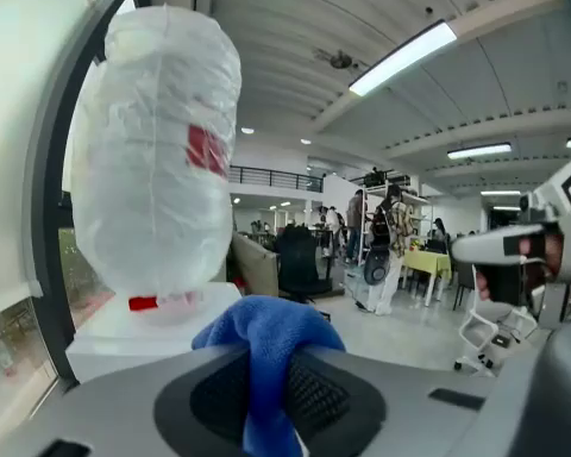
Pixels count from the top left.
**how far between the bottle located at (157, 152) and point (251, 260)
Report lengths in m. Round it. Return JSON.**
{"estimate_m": 1.07}

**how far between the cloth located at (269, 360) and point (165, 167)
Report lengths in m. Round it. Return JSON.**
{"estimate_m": 0.21}

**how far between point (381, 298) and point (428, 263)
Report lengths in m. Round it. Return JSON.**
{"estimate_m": 1.06}

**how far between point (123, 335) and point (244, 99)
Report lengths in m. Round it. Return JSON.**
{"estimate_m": 3.05}

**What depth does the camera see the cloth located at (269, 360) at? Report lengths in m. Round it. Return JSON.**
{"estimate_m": 0.08}

